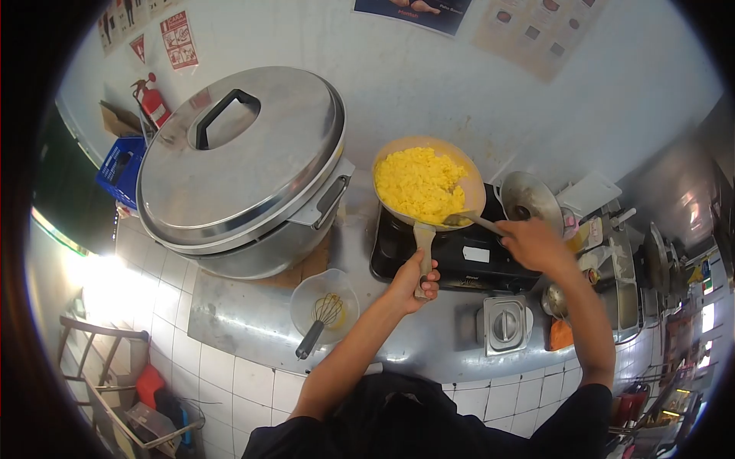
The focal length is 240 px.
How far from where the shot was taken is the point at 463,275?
2.174 ft

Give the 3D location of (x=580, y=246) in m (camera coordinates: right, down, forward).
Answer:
(0.752, 0.075, 0.720)

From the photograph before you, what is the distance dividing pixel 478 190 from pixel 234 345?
844 mm

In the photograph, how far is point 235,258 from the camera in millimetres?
502

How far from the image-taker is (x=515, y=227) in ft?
1.157

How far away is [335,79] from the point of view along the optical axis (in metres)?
0.701

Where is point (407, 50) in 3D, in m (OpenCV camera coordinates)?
(0.043, -0.554, 0.577)

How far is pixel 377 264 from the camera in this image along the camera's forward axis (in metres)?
0.655

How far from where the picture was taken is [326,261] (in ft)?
2.252

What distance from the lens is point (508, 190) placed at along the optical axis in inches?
27.91

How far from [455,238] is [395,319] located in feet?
1.193

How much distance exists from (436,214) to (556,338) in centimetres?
69.3

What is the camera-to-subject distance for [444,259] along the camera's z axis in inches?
26.69

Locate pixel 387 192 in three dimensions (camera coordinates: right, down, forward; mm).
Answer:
(-15, -89, 589)

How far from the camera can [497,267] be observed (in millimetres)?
659

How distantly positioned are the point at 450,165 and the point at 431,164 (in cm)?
6.0

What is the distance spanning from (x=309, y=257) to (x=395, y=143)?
0.416 m

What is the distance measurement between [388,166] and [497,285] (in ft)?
1.640
